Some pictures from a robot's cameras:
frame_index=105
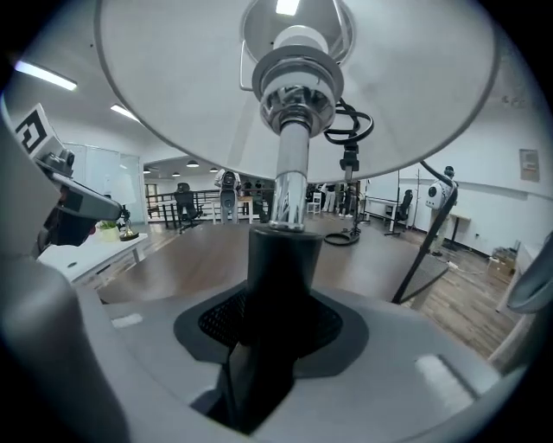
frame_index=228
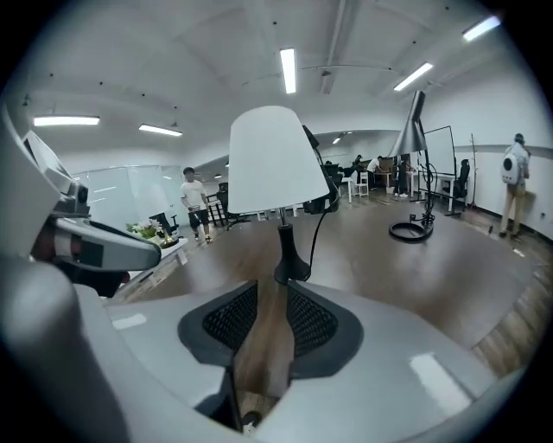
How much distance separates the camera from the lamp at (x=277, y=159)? 18cm
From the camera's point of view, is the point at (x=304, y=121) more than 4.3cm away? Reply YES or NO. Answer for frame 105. YES
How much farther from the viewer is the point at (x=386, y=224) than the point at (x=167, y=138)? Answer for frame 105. 298cm
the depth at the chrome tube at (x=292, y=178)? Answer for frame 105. 7cm
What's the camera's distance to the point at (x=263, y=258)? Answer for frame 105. 6cm
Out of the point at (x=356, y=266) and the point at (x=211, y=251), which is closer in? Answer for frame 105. the point at (x=356, y=266)
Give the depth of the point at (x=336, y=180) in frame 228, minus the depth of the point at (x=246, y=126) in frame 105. 151cm
